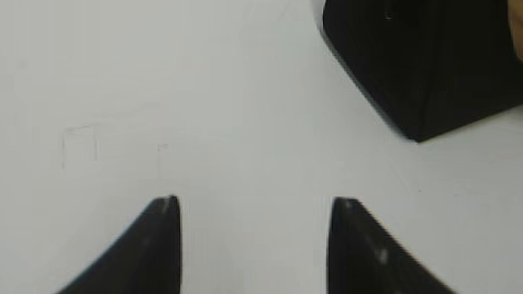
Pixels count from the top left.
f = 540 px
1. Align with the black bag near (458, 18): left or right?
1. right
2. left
1. right
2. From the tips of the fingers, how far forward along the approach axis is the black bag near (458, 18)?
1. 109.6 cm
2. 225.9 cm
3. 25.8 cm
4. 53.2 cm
3. 25.8 cm
